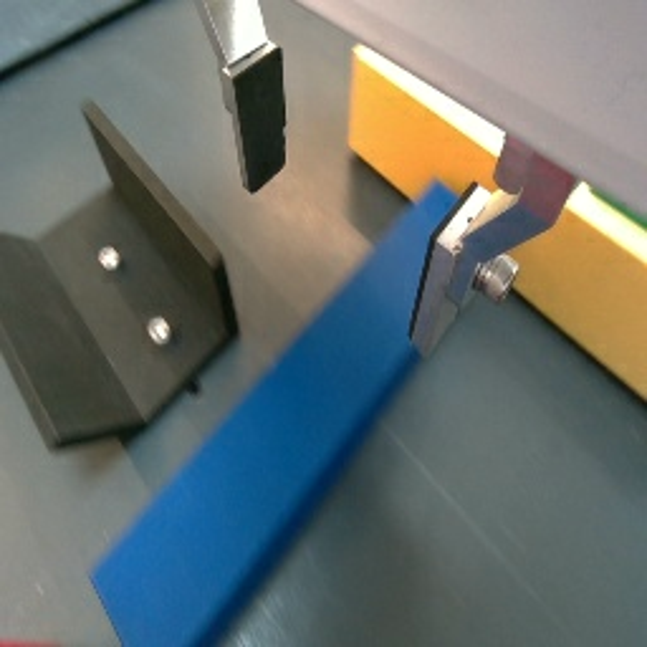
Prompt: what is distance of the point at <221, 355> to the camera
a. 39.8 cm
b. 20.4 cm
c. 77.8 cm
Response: b. 20.4 cm

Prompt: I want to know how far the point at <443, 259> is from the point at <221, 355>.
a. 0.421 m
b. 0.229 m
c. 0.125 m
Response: c. 0.125 m

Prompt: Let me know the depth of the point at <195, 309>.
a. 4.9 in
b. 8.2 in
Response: b. 8.2 in

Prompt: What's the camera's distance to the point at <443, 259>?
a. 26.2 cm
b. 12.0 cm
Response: b. 12.0 cm

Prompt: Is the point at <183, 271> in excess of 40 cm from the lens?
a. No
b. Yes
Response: a. No

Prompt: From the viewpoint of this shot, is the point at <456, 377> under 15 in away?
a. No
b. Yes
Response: b. Yes

